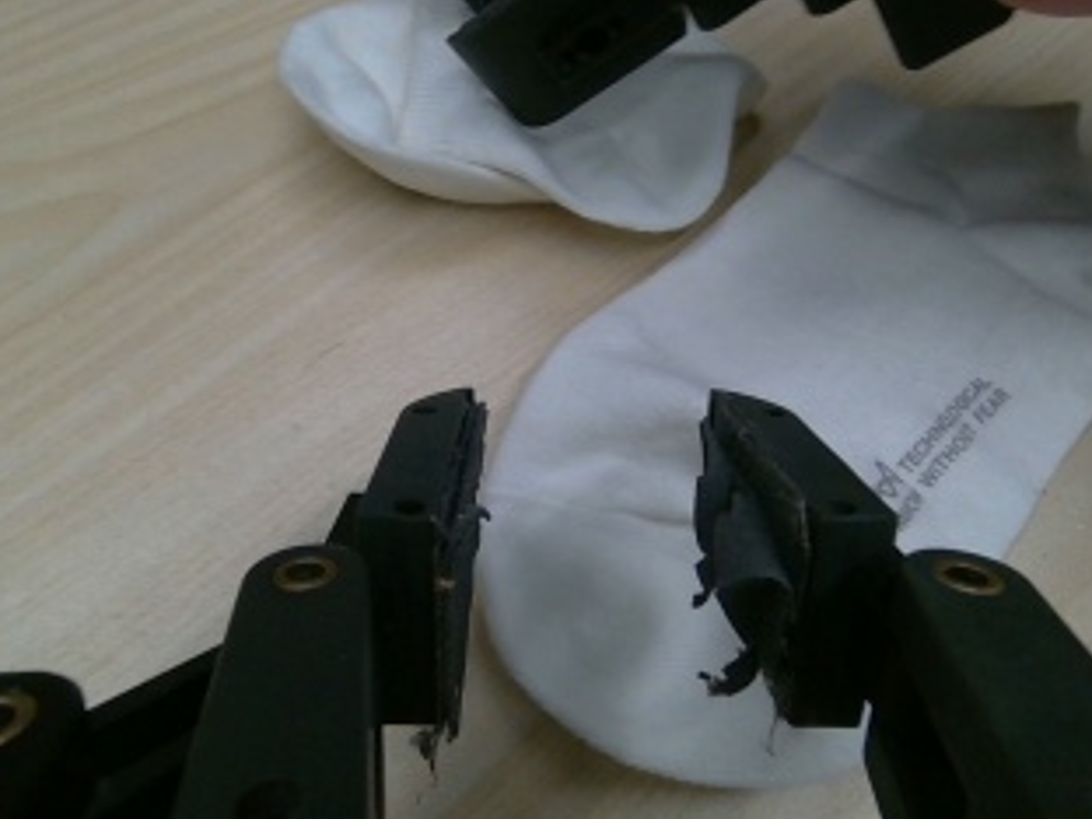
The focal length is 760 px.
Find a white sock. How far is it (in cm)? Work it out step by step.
Position in the image: (628, 162)
Opposite edges: (282, 74), (728, 140)
Apparent size = √((728 − 282)² + (140 − 74)²) = 451 px
True size ≈ 9.7 cm
Distance from the camera = focal length × true size ÷ apparent size = 760 × 9.7 ÷ 451 = 16.3 cm
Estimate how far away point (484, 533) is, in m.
0.122
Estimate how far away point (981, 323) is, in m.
0.157
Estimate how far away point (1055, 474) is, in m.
0.141
